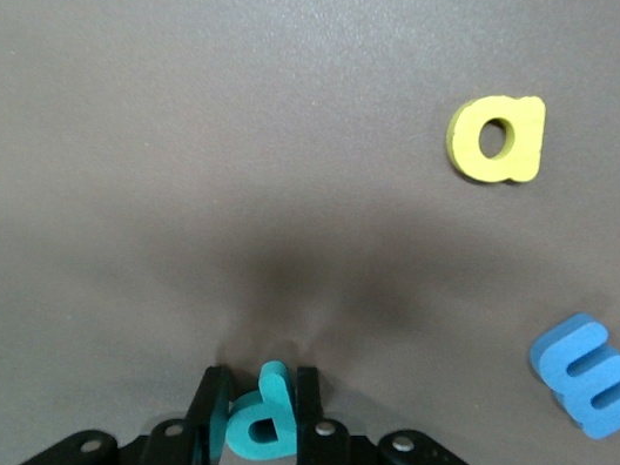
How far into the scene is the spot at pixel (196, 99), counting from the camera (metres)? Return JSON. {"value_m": 0.139}
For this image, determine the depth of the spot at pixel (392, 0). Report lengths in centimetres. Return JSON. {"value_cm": 13.1}
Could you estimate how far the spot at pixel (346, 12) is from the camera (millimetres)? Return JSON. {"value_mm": 132}
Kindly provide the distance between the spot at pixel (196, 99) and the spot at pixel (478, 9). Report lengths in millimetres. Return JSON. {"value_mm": 87}
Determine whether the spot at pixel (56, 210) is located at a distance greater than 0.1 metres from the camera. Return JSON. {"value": true}
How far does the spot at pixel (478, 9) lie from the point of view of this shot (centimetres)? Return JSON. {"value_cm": 13.0}
